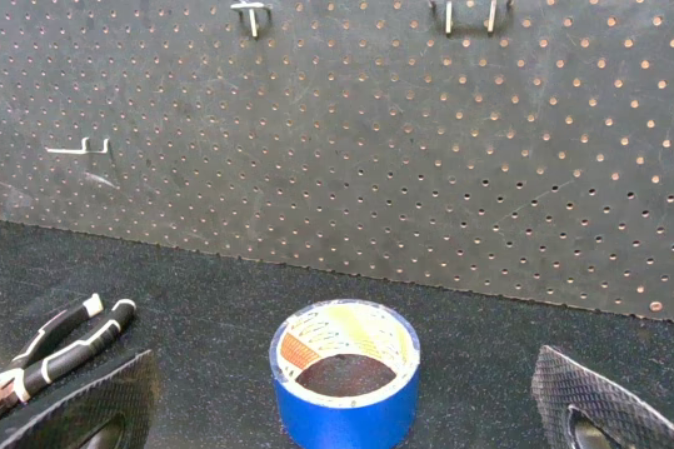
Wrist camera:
Which direction, right or left from the camera's perspective, does the pliers located at (36, 368) travel if someone pushes it directly toward the tape roll located at (339, 327)?
=> right
If the gripper closed right now aiming at the pliers located at (36, 368), on which side of the pliers located at (36, 368), from the camera's view, would the gripper close, left or right?
=> right
